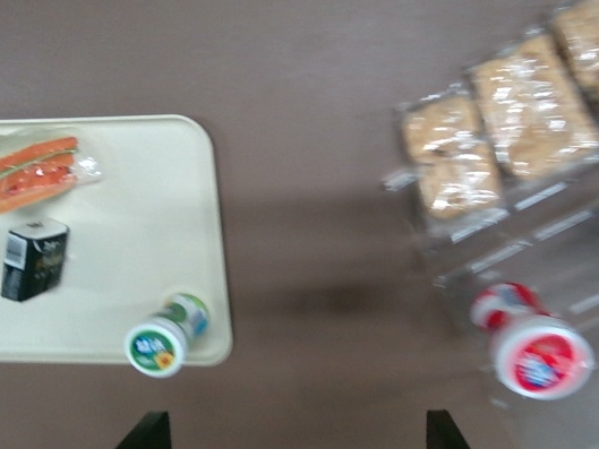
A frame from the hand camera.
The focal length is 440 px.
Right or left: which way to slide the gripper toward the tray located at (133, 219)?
Left

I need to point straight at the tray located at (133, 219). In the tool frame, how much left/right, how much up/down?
7.7 in left, 2.4 in up

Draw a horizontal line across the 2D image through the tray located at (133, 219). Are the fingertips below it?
Yes

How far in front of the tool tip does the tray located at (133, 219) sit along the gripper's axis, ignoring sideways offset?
Approx. 12.1 in

